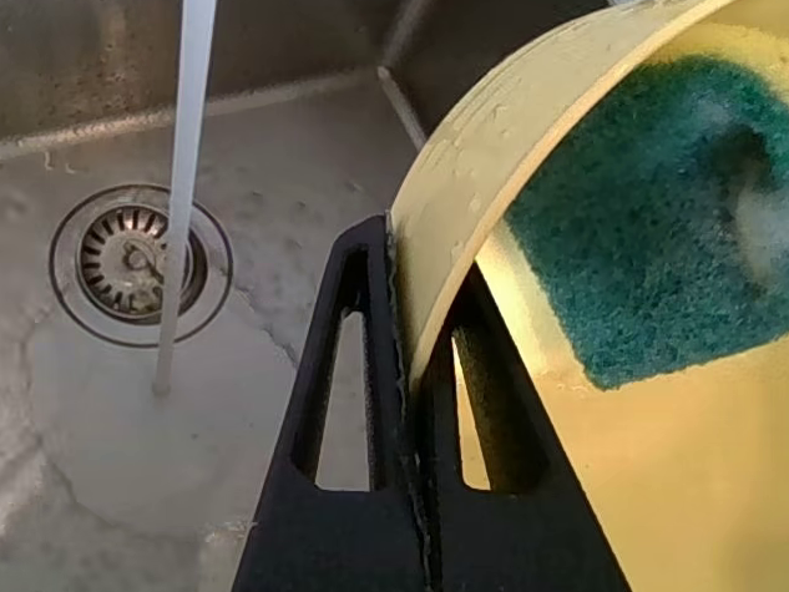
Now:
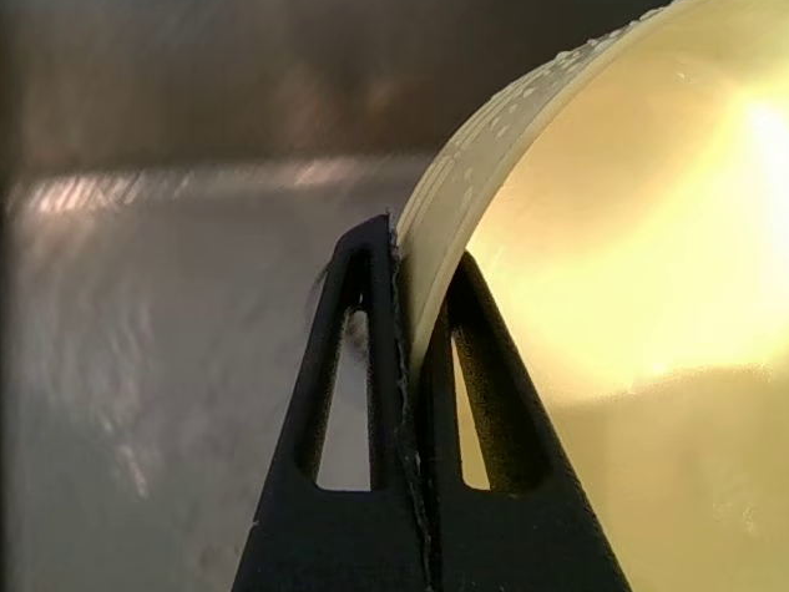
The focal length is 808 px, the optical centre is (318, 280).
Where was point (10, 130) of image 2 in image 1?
out of view
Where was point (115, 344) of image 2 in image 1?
out of view
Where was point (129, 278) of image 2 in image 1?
out of view
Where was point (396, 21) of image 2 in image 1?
out of view
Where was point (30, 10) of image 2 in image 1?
out of view
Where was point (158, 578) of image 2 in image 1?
out of view
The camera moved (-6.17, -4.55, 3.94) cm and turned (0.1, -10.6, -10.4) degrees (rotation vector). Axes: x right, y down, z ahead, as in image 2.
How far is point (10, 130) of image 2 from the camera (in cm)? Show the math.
Match in image 1: out of view, so can't triangulate
Depth by eye ~ 44.4 cm
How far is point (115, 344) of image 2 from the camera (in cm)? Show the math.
Match in image 1: out of view, so can't triangulate
Depth by eye ~ 44.9 cm
